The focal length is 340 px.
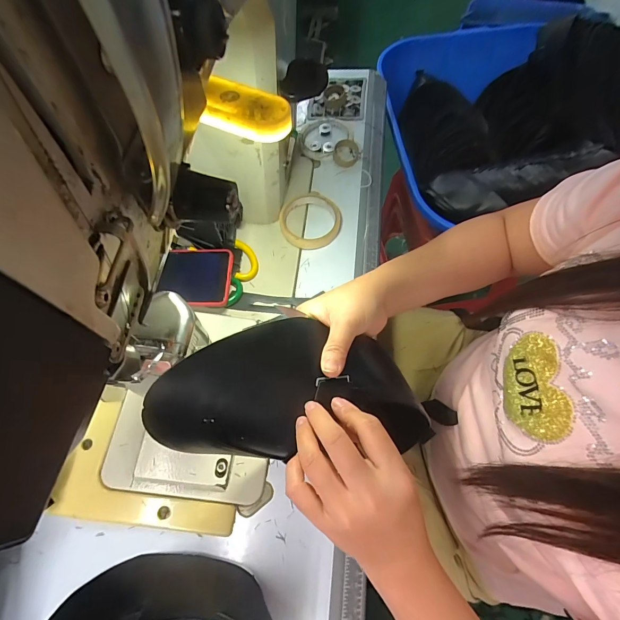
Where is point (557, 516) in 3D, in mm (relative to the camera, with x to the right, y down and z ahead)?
(158, 132, 218)

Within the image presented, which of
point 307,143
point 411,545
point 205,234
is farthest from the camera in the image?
point 307,143

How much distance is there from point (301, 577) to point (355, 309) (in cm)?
27.4

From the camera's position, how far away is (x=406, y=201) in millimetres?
1170

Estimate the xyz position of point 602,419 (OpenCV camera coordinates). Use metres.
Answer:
(0.185, 0.069, 0.216)

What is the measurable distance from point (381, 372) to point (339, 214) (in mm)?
271

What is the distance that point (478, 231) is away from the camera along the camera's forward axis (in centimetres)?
38.5

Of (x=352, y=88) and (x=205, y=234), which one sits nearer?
(x=205, y=234)

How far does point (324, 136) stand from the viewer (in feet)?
1.967

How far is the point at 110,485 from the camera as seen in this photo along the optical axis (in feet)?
1.198

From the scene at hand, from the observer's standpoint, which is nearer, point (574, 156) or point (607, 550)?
point (607, 550)

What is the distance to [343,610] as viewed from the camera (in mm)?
333

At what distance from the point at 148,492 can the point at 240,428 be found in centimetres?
17.5

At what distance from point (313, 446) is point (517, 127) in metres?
0.844

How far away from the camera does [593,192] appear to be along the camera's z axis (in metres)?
0.295

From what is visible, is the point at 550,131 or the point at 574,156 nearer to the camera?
the point at 574,156

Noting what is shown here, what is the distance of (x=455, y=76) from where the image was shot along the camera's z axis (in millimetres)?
899

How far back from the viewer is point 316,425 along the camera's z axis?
248 millimetres

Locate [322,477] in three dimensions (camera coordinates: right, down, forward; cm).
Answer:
(0.8, 11.2, 22.8)

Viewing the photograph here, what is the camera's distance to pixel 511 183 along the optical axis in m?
0.639

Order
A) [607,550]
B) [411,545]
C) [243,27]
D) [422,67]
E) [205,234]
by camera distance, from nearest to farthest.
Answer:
[607,550], [411,545], [243,27], [205,234], [422,67]

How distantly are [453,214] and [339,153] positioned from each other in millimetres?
241

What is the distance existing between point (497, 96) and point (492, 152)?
0.773ft
